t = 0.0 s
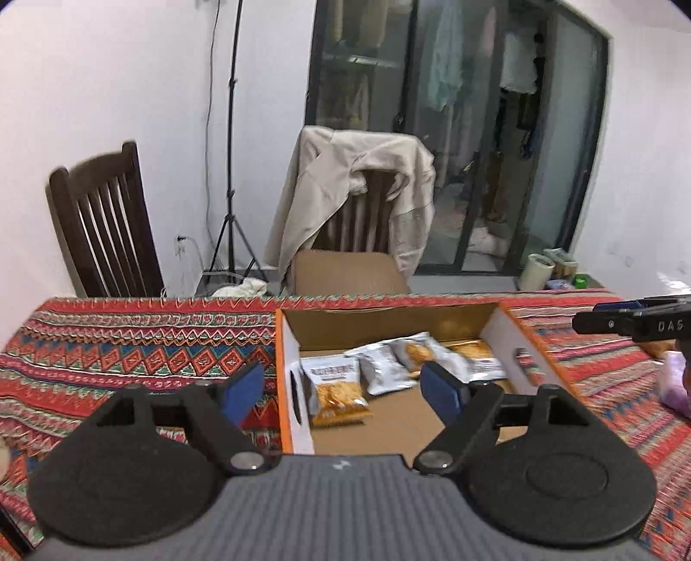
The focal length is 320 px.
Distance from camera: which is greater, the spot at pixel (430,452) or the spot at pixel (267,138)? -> spot at pixel (267,138)
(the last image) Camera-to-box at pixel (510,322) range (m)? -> 0.43
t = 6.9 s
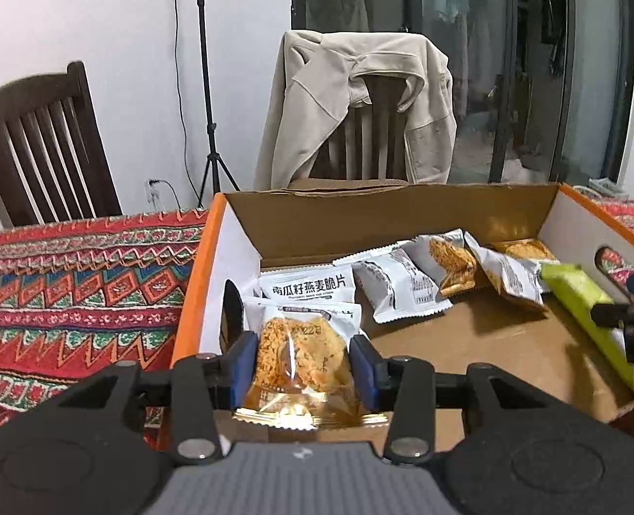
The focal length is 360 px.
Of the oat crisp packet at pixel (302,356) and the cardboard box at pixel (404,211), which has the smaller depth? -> oat crisp packet
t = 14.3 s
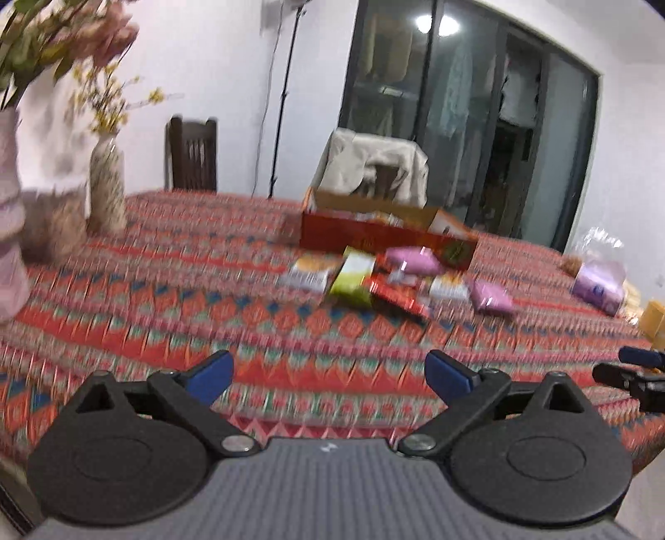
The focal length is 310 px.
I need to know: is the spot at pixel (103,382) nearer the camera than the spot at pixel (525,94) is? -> Yes
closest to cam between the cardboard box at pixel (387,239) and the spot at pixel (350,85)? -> cardboard box at pixel (387,239)
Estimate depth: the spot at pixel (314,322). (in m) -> 0.35
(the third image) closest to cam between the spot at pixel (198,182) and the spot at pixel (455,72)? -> spot at pixel (198,182)
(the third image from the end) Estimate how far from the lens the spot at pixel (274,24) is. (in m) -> 1.17
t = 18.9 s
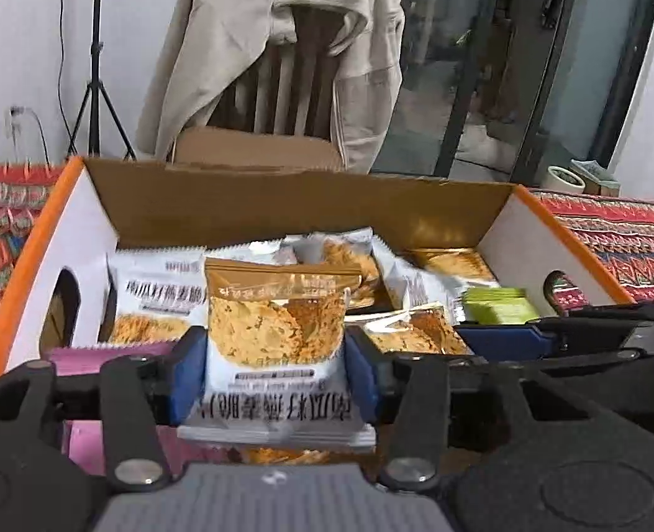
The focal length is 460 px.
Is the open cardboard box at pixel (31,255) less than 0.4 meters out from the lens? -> Yes
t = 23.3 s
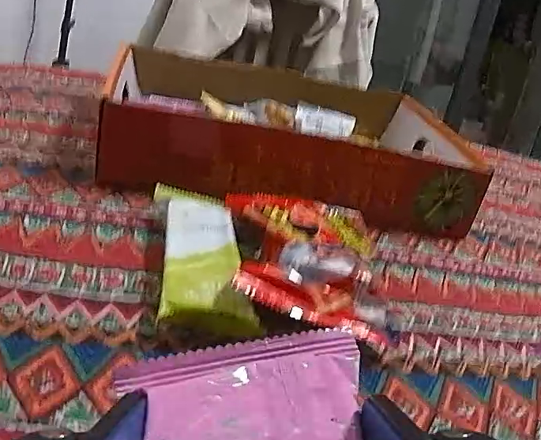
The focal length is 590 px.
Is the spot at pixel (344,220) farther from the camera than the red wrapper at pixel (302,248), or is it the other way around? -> spot at pixel (344,220)
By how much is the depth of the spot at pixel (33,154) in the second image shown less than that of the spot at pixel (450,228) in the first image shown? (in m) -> 1.63
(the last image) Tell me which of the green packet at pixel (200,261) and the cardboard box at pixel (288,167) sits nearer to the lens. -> green packet
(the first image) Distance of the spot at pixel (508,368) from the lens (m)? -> 0.41
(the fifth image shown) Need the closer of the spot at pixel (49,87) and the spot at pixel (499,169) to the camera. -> spot at pixel (49,87)
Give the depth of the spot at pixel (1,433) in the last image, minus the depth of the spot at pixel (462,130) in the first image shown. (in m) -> -1.64
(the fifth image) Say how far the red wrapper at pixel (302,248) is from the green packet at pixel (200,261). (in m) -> 0.06
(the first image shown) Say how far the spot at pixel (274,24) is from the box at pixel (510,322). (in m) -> 1.66
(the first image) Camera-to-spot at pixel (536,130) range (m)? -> 1.82
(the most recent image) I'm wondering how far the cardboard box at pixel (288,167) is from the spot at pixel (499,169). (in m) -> 0.44
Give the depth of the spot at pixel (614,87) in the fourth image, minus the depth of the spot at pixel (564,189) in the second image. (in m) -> 1.80
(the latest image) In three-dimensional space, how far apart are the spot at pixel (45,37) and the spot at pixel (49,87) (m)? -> 1.30
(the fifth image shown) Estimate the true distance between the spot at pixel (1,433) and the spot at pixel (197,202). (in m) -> 0.22
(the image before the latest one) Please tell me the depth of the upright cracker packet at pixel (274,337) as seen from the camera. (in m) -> 0.15
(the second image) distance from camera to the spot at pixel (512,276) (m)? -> 0.24
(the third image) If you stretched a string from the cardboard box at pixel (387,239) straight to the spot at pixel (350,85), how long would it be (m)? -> 1.83
